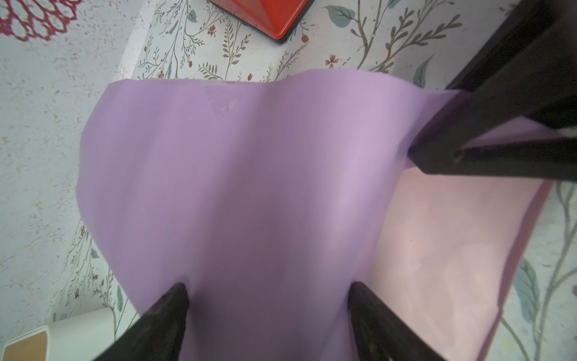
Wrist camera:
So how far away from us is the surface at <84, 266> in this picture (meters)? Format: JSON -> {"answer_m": 0.322}
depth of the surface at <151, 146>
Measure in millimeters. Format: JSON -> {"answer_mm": 118}
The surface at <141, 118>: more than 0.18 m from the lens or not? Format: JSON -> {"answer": false}
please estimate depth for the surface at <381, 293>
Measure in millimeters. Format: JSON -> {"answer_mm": 115}
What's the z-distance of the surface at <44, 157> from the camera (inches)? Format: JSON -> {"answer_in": 12.9}
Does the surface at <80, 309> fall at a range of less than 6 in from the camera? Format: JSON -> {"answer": false}
